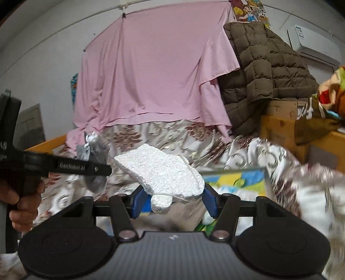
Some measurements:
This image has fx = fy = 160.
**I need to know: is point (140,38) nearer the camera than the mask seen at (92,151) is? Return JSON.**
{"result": false}

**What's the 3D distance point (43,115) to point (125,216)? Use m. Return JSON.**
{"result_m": 1.748}

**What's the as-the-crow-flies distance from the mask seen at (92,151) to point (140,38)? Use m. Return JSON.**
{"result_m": 1.144}

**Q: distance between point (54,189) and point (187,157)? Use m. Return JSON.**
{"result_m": 0.526}

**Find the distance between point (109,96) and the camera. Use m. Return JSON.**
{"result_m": 1.039}

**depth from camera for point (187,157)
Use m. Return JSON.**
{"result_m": 0.640}

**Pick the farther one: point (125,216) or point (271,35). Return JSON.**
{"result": "point (271,35)"}

